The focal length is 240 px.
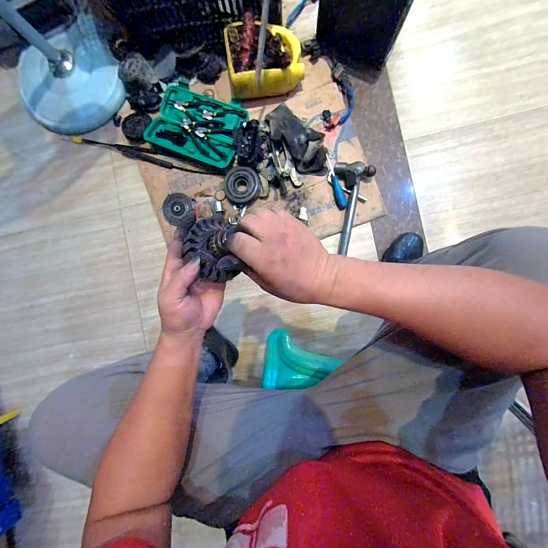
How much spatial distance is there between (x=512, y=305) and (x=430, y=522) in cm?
27.8

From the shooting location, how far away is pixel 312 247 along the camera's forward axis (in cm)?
24.9

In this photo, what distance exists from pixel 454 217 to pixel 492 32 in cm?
58.6

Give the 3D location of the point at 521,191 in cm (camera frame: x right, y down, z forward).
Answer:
(75.4, -25.1, 73.0)

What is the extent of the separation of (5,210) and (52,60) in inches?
20.81

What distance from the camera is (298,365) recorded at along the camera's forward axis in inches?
22.57

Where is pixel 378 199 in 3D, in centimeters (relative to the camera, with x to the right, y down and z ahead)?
(32.6, -23.2, 74.9)

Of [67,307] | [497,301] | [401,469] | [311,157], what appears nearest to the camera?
[497,301]

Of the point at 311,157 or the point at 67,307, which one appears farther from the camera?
the point at 67,307

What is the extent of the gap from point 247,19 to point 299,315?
86.6 cm

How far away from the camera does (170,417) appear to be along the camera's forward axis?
29.5 centimetres

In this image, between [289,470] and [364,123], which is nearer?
[289,470]

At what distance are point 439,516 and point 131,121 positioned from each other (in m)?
1.184

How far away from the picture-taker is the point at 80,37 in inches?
32.29

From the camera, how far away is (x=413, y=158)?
0.750m

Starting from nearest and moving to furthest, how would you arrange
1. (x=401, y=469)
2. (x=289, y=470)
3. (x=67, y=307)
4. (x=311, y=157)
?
(x=401, y=469) < (x=289, y=470) < (x=311, y=157) < (x=67, y=307)

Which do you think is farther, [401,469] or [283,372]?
[283,372]

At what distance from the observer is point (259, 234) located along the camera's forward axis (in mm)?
234

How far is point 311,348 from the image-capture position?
2.554 feet

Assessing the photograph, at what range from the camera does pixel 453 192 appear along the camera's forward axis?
2.446 feet

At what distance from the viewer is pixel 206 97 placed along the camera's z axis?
0.792 m

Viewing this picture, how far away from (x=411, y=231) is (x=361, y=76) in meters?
0.505

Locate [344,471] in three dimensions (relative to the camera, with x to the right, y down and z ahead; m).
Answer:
(0.100, 0.281, 0.341)
